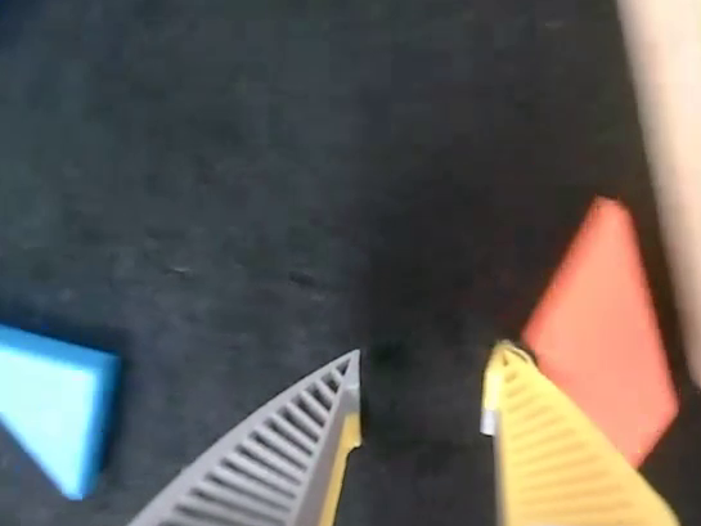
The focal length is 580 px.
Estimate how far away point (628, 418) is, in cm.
13.3
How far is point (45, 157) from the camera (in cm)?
11.2
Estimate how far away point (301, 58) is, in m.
0.11
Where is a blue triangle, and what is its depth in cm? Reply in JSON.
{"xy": [58, 399], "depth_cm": 12.1}
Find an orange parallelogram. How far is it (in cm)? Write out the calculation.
Position in the image: (600, 327)
Edges: (534, 353), (658, 322)
Apparent size = sqrt((658 - 534)^2 + (353 - 322)^2) = 128 px
Real size: about 2.7 cm
Depth = focal length * real size / apparent size = 580 * 2.7 / 128 = 12.2 cm
